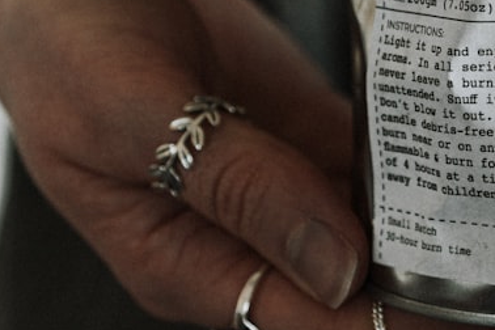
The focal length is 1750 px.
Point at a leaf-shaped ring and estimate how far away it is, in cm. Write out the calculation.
Pixel: (187, 142)
Edge pixels: (155, 189), (218, 97)
Apparent size = √((218 - 155)² + (189 - 97)²) = 112 px
Actual size ≈ 2.5 cm
Depth = focal length × actual size / apparent size = 1750 × 2.5 / 112 = 39.1 cm
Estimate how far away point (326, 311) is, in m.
0.38
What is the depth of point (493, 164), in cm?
34.4
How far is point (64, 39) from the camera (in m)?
0.41
